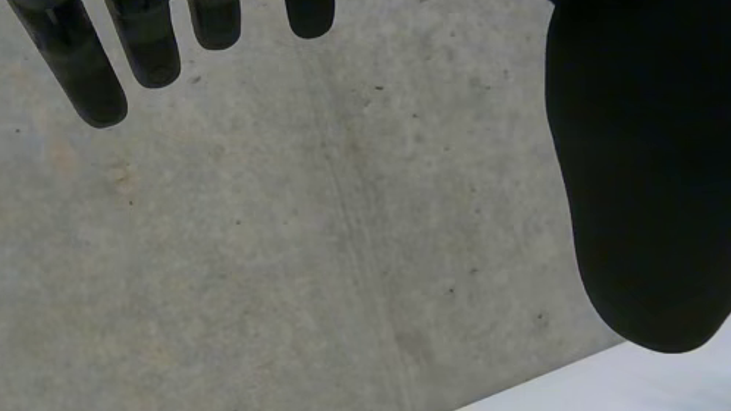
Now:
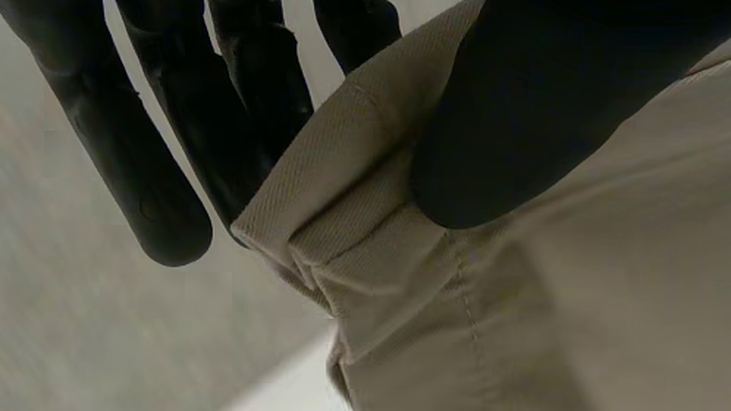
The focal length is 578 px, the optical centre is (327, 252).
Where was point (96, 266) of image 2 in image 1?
[109, 329]
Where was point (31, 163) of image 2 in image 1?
[80, 210]
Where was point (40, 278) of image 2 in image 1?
[50, 325]
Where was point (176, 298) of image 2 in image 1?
[178, 384]
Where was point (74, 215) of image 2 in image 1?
[104, 272]
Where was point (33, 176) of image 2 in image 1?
[77, 223]
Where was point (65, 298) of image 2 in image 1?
[67, 352]
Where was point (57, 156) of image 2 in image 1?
[108, 210]
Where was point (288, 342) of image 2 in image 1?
out of view
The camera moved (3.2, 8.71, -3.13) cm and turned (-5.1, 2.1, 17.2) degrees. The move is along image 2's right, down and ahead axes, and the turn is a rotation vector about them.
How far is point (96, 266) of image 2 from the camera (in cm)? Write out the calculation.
Match in image 1: (109, 329)
Lens distortion: small
With the camera's turn undone = (109, 329) rotated by (5.1, -2.1, -17.2) degrees = (113, 343)
Disparity in y = 343 - 266 = 77 px
Pixels from centre = 343 - 252 = 91 px
Depth = (focal length * move down - pixels from centre * move ahead) / disparity = (578 * 8.71 - 91 * (-3.13)) / 77 = (5034.38 - (-284.83)) / 77 = 5319.21 / 77 = 69.1 cm
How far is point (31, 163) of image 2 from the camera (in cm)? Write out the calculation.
Match in image 1: (80, 210)
Lens distortion: small
With the camera's turn undone = (80, 210) rotated by (5.1, -2.1, -17.2) degrees = (44, 238)
Disparity in y = 238 - 163 = 75 px
Pixels from centre = 238 - 252 = -14 px
Depth = (focal length * move down - pixels from centre * move ahead) / disparity = (578 * 8.71 - (-14) * (-3.13)) / 75 = (5034.38 - 43.82) / 75 = 4990.56 / 75 = 66.5 cm
